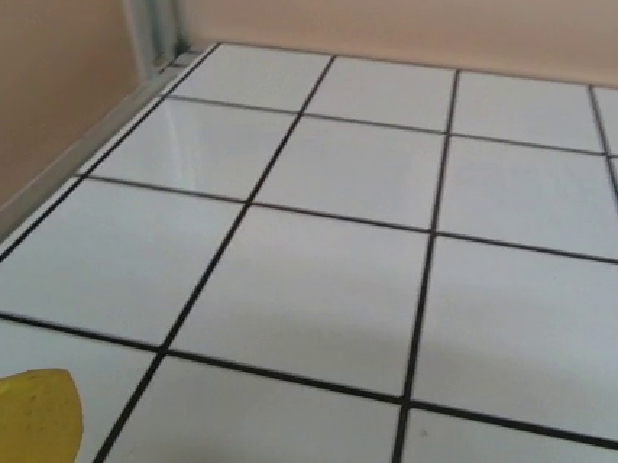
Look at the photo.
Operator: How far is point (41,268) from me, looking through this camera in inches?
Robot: The range from the camera to point (41,268) is 11.0 inches.
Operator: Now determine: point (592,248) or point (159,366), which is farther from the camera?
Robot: Of point (592,248) and point (159,366), the one sitting further away is point (592,248).
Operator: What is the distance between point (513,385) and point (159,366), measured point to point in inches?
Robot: Measured point to point, point (513,385) and point (159,366) are 5.5 inches apart.
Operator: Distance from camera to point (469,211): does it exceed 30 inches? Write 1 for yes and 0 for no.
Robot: 0
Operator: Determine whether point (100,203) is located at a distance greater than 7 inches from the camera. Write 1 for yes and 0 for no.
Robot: 1
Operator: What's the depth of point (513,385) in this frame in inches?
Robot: Point (513,385) appears at a camera distance of 8.7 inches.
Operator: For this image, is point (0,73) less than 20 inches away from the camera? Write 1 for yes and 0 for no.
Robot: 1
